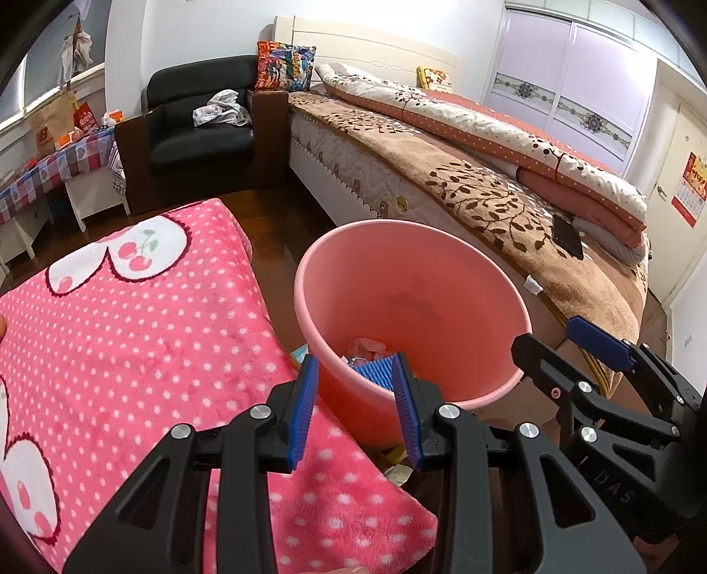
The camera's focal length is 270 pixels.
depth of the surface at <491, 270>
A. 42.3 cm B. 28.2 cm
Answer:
B
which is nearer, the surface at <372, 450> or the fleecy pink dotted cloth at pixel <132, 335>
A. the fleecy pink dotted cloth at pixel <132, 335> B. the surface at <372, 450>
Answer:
A
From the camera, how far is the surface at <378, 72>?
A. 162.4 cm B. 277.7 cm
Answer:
A
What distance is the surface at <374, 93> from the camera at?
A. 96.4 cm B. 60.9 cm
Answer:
A
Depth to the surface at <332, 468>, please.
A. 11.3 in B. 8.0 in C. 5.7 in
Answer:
C
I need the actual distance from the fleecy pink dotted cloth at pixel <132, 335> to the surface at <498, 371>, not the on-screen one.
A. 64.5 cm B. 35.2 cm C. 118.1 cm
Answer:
B
